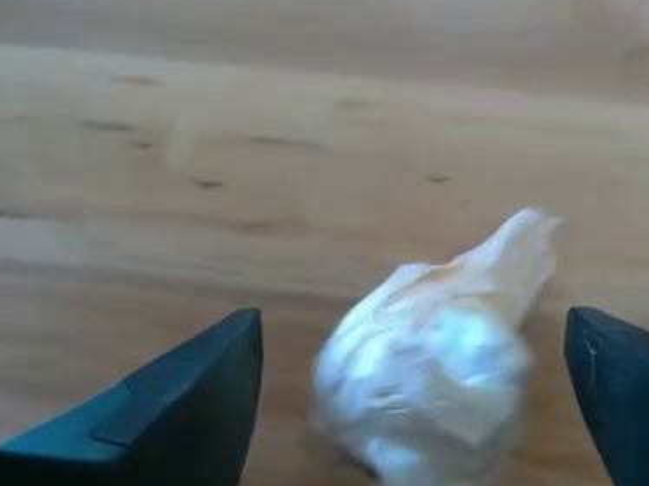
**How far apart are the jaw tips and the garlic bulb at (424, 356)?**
The gap is 8 mm.

